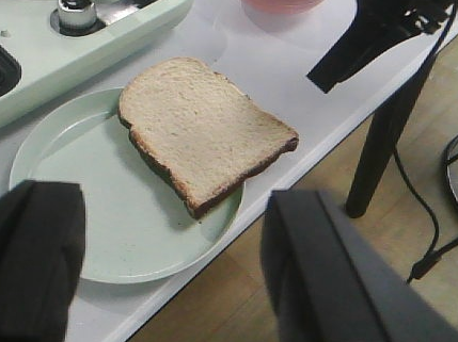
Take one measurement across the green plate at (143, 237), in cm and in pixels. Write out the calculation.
Real size ≈ 17.7 cm
Edges: (33, 129), (198, 261)
Size in pixels = sqrt((198 - 33)^2 + (261 - 129)^2) = 211 px
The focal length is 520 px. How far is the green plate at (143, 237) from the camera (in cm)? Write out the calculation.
Distance from the camera = focal length * real size / size in pixels = 520 * 17.7 / 211 = 43.6 cm
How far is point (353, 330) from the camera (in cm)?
7.4
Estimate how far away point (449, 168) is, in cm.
140.5
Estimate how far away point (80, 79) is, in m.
0.476
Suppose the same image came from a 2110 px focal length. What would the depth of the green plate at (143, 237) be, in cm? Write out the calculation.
Distance from the camera = focal length * real size / size in pixels = 2110 * 17.7 / 211 = 177.0 cm
